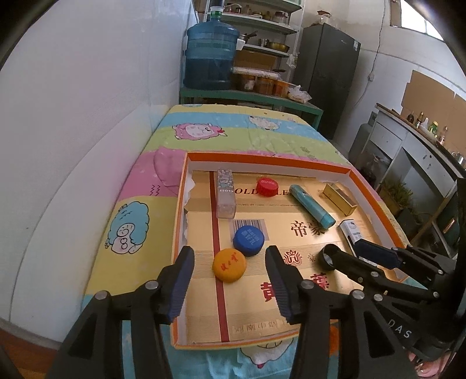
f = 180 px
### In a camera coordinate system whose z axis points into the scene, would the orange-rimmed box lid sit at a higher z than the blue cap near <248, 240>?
yes

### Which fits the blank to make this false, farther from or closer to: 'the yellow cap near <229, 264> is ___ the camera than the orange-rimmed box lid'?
farther from

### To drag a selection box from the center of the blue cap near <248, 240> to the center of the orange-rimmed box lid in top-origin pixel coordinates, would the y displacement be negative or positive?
negative

